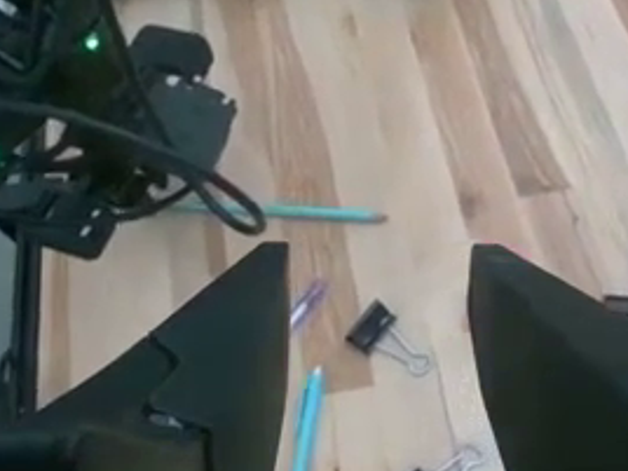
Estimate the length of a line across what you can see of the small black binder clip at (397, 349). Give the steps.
Physical size ~ 5.7 cm
Endpoints: (359, 318), (425, 373)
Size in pixels = sqrt((425 - 359)**2 + (373 - 318)**2) = 86 px
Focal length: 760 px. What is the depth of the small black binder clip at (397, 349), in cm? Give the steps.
Depth = focal length * physical size / size in pixels = 760 * 5.7 / 86 = 50.4 cm
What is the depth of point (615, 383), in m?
0.066
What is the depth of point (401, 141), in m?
0.602
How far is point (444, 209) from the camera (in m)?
0.567
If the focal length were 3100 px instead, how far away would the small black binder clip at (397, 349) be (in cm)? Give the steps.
Depth = focal length * physical size / size in pixels = 3100 * 5.7 / 86 = 205.5 cm
